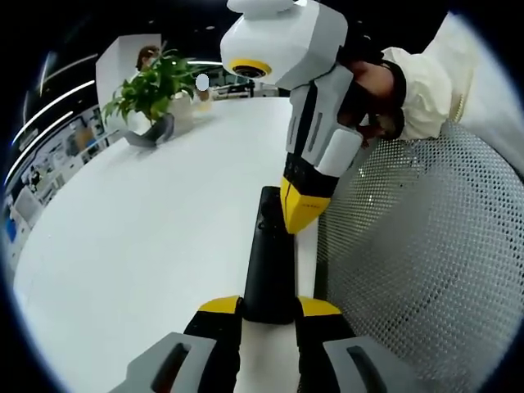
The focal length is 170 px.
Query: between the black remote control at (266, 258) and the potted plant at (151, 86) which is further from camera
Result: potted plant
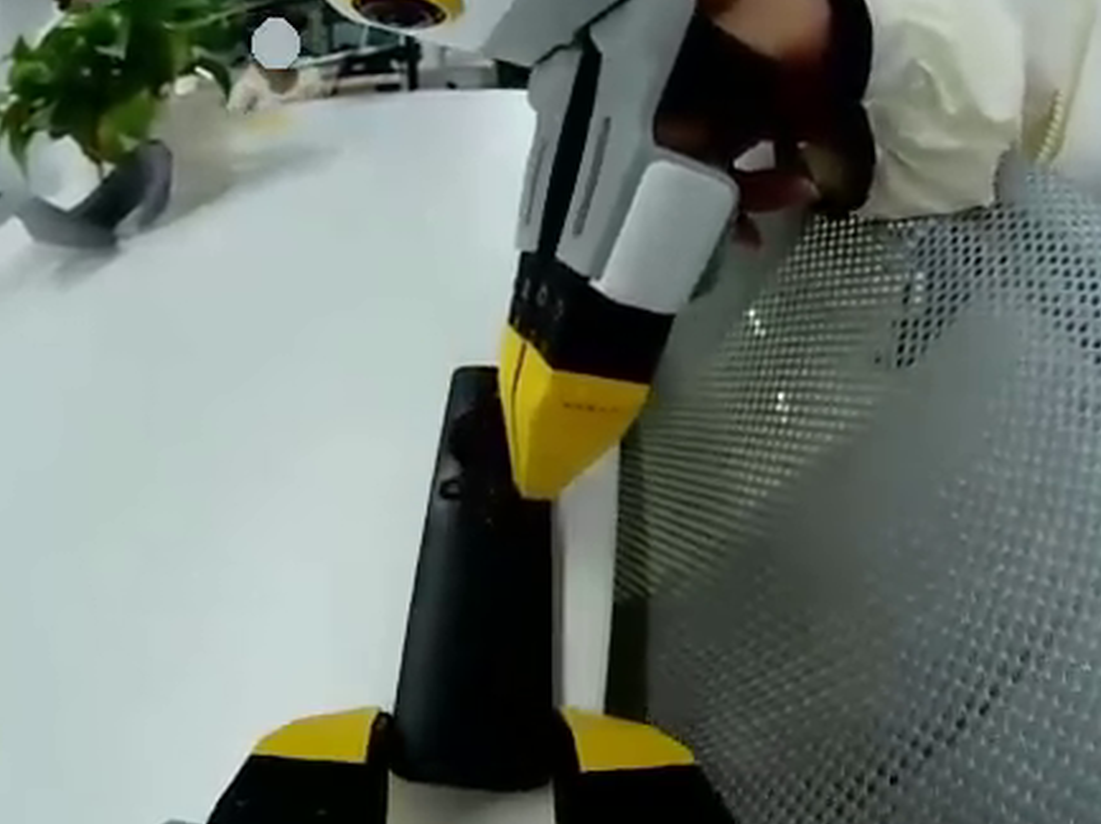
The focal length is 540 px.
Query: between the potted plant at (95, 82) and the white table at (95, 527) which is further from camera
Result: potted plant
